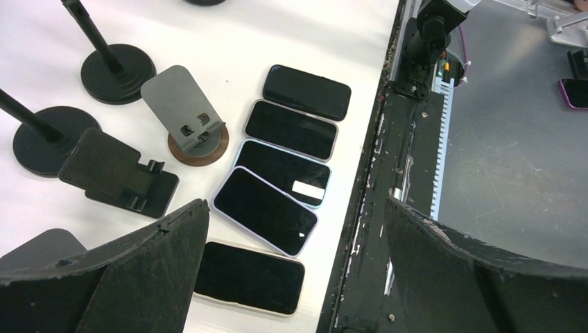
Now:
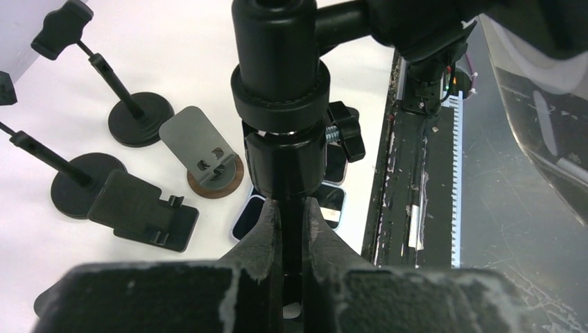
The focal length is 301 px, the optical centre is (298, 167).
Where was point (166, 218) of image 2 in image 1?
[145, 184]
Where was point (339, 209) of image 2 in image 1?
[323, 186]
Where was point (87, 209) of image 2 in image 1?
[56, 168]
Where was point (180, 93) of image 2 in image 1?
[162, 49]
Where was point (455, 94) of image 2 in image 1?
[447, 80]
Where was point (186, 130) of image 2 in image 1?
[170, 91]
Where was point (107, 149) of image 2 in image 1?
[78, 103]
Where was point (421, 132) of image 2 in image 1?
[410, 116]
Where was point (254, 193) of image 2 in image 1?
[238, 163]
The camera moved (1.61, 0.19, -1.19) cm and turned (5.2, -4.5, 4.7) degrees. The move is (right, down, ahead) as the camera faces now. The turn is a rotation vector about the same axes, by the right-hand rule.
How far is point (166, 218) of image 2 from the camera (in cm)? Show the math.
Match in image 1: (145, 184)
Lens distortion: small
Corrected for the turn = (145, 184) rotated by (-5.2, 4.5, -4.7) degrees = (175, 222)
Parallax in x = 175 - 166 = 9 px, too small to triangulate
Depth ~ 40.9 cm
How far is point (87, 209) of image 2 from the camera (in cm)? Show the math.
Match in image 1: (56, 168)
Lens distortion: small
Corrected for the turn = (56, 168) rotated by (-5.2, 4.5, -4.7) degrees = (93, 213)
Parallax in x = 93 - 87 = 6 px, too small to triangulate
Depth ~ 45.5 cm
